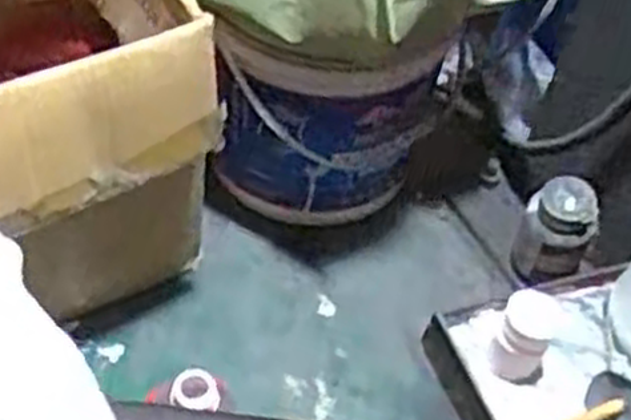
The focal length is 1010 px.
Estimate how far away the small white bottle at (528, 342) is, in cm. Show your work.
Edge pixels: (542, 292), (505, 381)
Actual size ~ 6.1 cm
Size in the image = sqrt((542 - 505)**2 + (381 - 292)**2) = 96 px
Distance from the camera = focal length * actual size / size in the image = 1010 * 6.1 / 96 = 64.2 cm
